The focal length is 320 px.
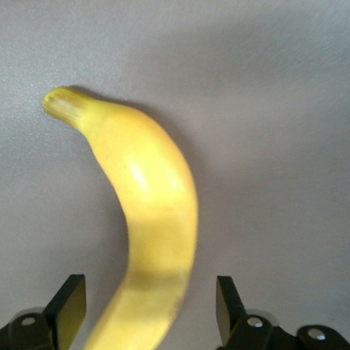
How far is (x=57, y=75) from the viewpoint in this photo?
16.8cm

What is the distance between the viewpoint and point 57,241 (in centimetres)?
19.8

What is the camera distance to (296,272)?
0.656ft

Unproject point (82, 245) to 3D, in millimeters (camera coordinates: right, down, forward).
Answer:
(-59, 45, 199)

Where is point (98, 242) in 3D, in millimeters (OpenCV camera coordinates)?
(-49, 43, 198)

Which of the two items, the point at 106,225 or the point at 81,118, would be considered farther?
the point at 106,225

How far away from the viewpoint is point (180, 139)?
0.581 ft

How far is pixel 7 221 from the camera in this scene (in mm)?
194

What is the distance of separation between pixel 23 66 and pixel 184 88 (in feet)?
0.28

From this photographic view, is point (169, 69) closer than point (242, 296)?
Yes

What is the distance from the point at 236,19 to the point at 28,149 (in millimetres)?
134

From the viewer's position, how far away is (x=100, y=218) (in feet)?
0.63

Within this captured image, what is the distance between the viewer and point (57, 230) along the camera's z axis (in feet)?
0.64

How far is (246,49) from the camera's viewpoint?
6.38 inches

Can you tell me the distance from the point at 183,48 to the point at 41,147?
0.10 m

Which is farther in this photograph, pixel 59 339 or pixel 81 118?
pixel 81 118

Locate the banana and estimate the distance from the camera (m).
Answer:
(151,194), 0.150 m
